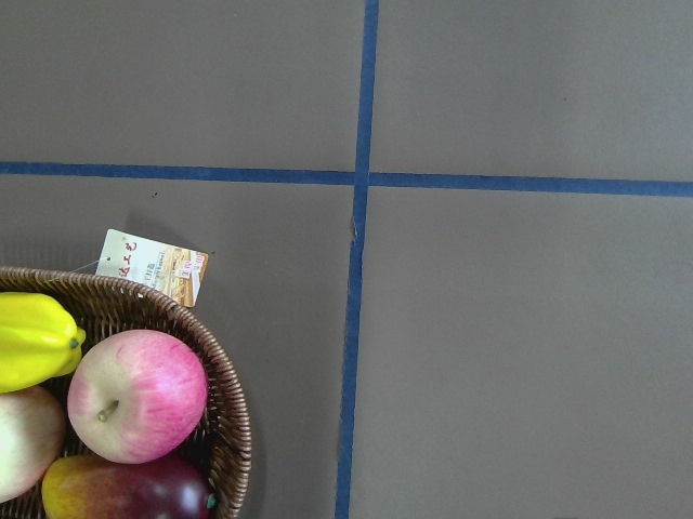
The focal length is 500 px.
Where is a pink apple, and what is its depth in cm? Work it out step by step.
Location: (138, 386)
Edges: (136, 330), (136, 462)
Span in pixels = 462 - 330 = 132 px
Physical span ≈ 8.0 cm
Distance = focal length · physical span / span in pixels = 500 · 8.0 / 132 = 30.3 cm
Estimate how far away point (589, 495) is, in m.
0.343
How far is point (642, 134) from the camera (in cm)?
34.2
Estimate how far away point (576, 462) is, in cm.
34.5
